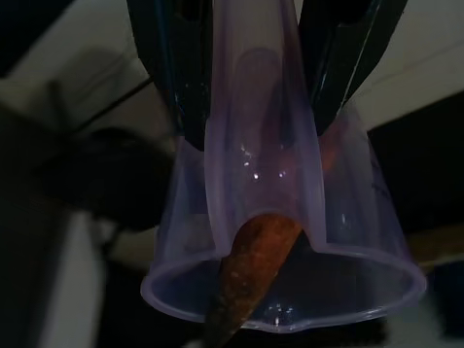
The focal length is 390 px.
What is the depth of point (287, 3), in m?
0.101
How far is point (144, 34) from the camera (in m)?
0.070
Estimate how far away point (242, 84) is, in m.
0.091
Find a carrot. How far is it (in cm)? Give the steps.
Pixel: (247, 271)
Edge pixels: (220, 270), (264, 295)
Size in pixels = sqrt((264 - 220)**2 + (295 - 270)**2) = 51 px
Physical size ~ 1.7 cm
Distance = focal length * physical size / size in pixels = 390 * 1.7 / 51 = 13.0 cm
